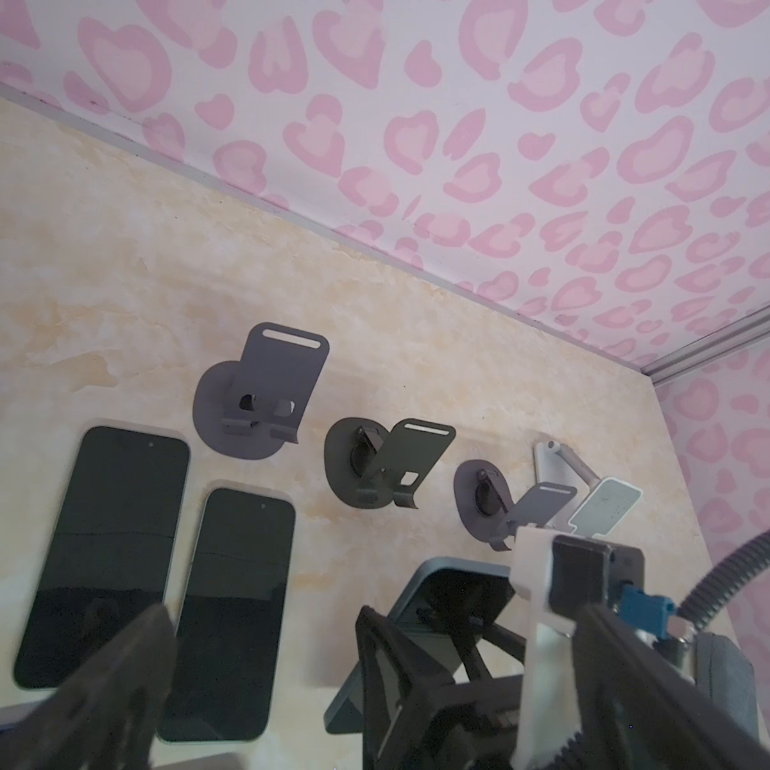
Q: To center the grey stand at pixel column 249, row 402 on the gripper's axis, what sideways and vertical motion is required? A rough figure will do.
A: Move the gripper 9 cm to the left and 7 cm down.
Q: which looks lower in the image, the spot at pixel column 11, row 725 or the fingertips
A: In the image, the spot at pixel column 11, row 725 appears lower than the fingertips.
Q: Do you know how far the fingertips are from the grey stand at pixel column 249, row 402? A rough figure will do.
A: It's 25 cm.
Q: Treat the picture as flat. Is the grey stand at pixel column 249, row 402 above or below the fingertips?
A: In the picture, the grey stand at pixel column 249, row 402 is above the fingertips.
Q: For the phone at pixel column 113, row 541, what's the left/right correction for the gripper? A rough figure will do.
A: My estimate is 17 cm to the left.
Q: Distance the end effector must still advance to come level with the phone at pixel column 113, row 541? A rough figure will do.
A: 15 cm in the pointing direction.
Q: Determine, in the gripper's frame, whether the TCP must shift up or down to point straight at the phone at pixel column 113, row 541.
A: In the gripper frame, pointing straight at the phone at pixel column 113, row 541 requires the gripper to move down.
